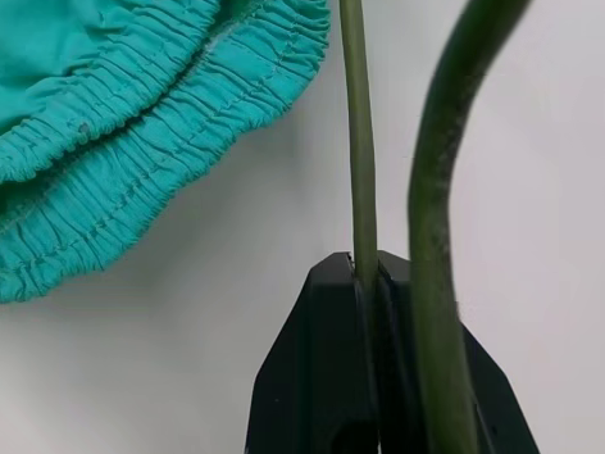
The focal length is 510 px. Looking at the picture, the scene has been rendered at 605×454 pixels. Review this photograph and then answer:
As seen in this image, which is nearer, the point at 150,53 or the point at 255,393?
the point at 255,393

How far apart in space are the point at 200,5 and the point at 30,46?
3.6 centimetres

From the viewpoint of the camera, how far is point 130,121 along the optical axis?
0.318 ft

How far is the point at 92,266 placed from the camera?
3.75 inches

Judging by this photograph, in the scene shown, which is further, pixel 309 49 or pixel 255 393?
pixel 309 49

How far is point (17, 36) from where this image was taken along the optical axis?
10.1 cm

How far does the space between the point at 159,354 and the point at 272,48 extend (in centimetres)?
8.1

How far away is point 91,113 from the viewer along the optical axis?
94 mm

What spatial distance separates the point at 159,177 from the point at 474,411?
0.067m

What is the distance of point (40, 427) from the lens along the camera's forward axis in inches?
5.00

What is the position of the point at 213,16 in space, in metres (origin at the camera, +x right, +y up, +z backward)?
(-0.018, 0.043, -0.103)

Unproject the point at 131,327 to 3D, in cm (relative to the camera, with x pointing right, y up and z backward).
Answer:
(-4.3, -2.5, -12.8)

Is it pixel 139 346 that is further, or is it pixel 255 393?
pixel 139 346

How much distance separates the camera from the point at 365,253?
3.27 inches

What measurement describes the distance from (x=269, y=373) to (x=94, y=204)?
0.162ft

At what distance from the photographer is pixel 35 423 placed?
0.127m

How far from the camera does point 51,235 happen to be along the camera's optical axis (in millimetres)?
92
